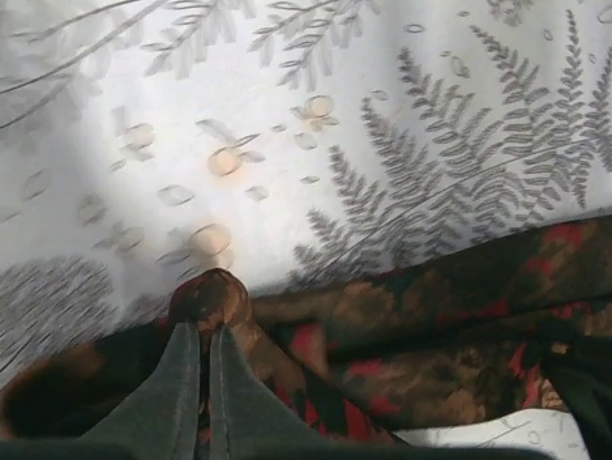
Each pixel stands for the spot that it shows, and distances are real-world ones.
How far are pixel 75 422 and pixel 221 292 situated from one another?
0.188 ft

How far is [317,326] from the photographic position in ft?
0.60

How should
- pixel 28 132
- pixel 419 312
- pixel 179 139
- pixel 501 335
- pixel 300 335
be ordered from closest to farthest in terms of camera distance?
1. pixel 28 132
2. pixel 179 139
3. pixel 300 335
4. pixel 419 312
5. pixel 501 335

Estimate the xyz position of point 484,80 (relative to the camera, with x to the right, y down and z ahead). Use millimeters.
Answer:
(59, -50, 205)

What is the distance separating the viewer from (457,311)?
8.65 inches

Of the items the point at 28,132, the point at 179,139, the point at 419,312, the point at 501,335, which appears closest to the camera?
the point at 28,132

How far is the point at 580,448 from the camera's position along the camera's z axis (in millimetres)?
299

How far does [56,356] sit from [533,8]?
0.632 ft

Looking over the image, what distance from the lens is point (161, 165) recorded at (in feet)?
0.50

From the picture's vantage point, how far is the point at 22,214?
5.41 inches

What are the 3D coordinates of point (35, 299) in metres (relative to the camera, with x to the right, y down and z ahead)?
(-0.074, 0.019, 0.144)

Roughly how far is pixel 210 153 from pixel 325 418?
0.308 ft

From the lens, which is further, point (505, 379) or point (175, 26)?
point (505, 379)

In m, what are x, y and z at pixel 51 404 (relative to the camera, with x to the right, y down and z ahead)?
(-0.072, 0.050, 0.148)

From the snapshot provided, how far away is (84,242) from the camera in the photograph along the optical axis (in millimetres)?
148

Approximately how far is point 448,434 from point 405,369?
0.06 m

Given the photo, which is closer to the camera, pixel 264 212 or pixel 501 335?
pixel 264 212

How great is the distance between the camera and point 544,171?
23.3 centimetres

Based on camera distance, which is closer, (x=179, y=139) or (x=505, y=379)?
(x=179, y=139)

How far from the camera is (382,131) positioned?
18.9cm

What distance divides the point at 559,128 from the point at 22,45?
191 millimetres

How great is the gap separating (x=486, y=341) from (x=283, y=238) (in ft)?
0.32

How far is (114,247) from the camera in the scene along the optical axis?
0.15 metres
